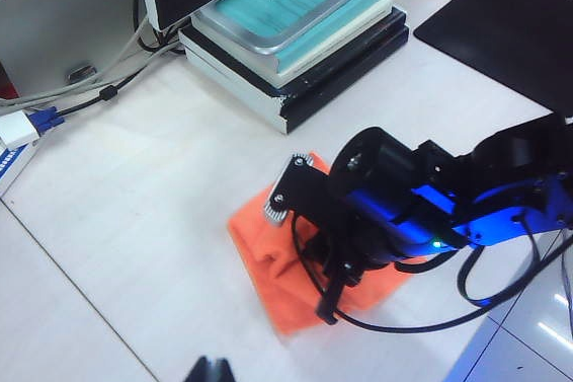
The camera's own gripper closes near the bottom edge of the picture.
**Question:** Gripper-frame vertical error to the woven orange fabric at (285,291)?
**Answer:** The gripper should go 0.255 m down.

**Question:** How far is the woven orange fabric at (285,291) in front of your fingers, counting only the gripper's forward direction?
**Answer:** That'd be 0.302 m.

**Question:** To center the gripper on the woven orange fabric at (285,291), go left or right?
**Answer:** The woven orange fabric at (285,291)? right.

